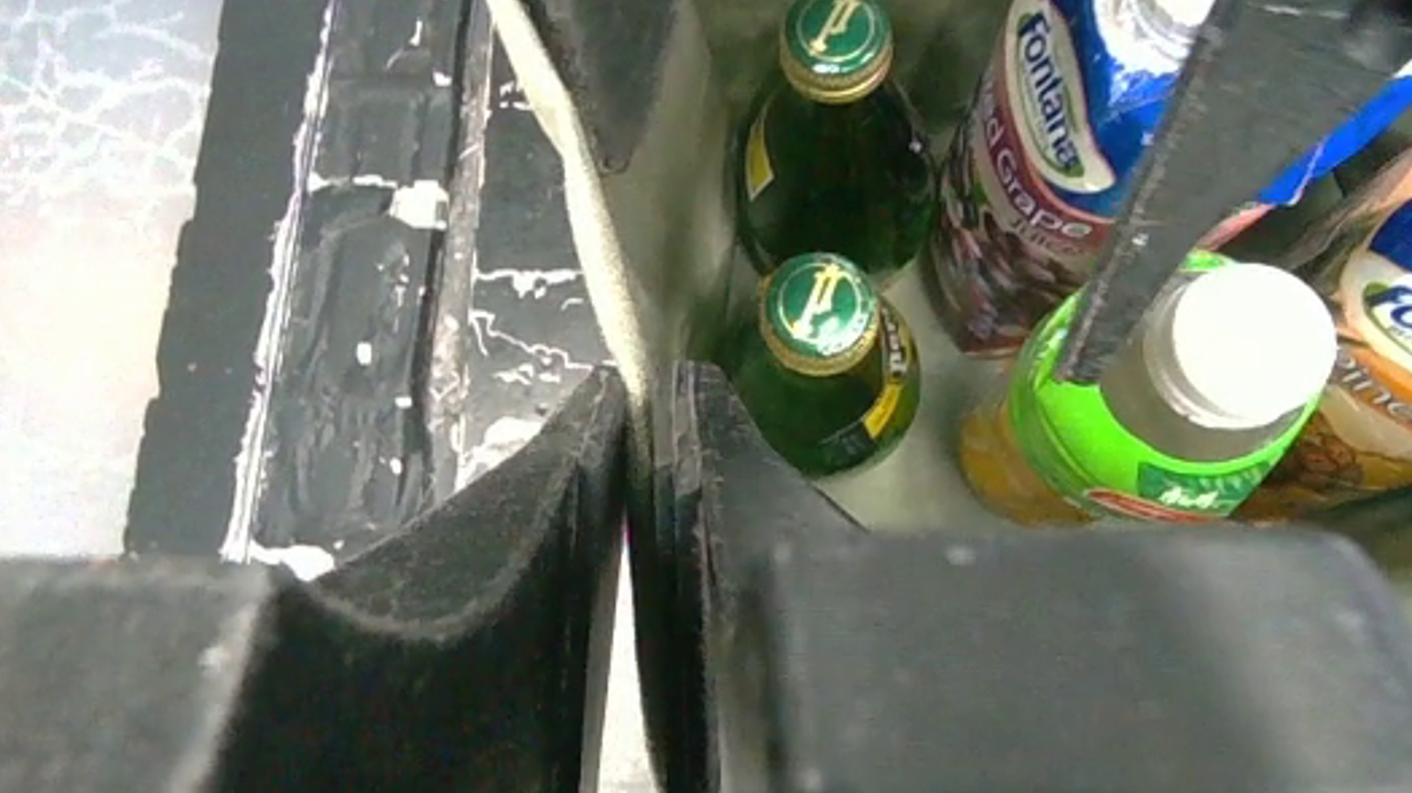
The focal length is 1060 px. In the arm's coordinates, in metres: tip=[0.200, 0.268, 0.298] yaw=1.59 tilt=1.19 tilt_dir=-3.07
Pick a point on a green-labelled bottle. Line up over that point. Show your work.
Green-labelled bottle: pixel (1136, 415)
Going straight down, the gripper lands at: (646, 381)
Error right in the image ≈ 0.091 m
Error up in the image ≈ 0.007 m (as if seen from straight overhead; perspective puts the point's pixel below the landing spot)
Image right, in the arm's axes = (cos(yaw), sin(yaw)) = (cos(1.59), sin(1.59)) = (-0.019, 1.000)
Image up, in the arm's axes = (-sin(yaw), cos(yaw)) = (-1.000, -0.019)
Move = error right × image right + error up × image up = 0.091 × (-0.019, 1.000) + 0.007 × (-1.000, -0.019) = (-0.009, 0.091) m
Target = tip + move = (0.200, 0.268) + (-0.009, 0.091) = (0.191, 0.359) m
Length of the move = √((-0.009)² + 0.091²) = 0.091 m
Lined up before moving (within 0.02 m)? 0.091 ≥ 0.02, so no
